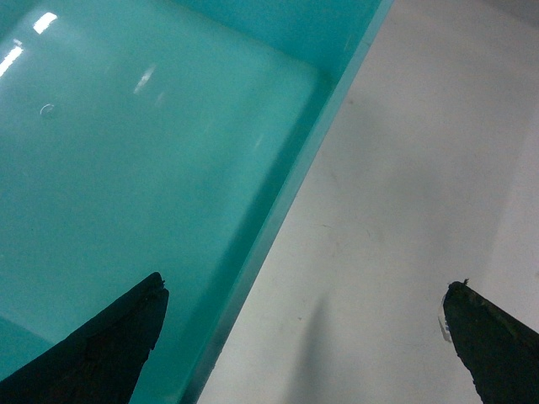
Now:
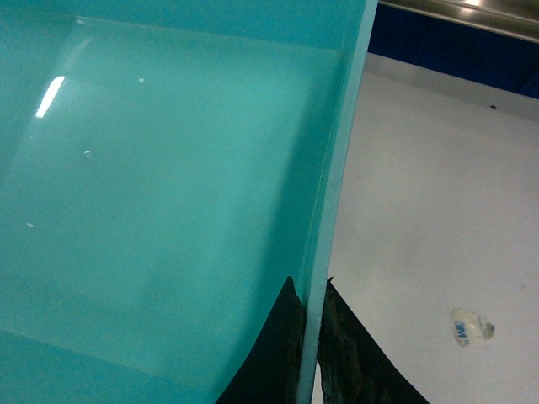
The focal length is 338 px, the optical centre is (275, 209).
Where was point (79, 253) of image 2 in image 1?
out of view
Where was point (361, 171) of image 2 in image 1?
[356, 94]
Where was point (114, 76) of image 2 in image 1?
out of view
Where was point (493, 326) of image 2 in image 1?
hidden
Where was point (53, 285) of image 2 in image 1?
out of view
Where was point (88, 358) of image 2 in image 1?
out of view
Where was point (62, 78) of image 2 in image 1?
out of view
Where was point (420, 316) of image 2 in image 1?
[402, 296]
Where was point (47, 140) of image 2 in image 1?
out of view
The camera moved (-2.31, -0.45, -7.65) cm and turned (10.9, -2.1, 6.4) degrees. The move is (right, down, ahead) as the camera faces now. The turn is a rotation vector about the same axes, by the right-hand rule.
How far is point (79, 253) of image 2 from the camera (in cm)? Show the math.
Match in image 1: out of view, so can't triangulate
Estimated depth ≈ 19.4 cm
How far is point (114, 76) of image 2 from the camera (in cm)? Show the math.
Match in image 1: out of view, so can't triangulate
Estimated depth ≈ 22.7 cm
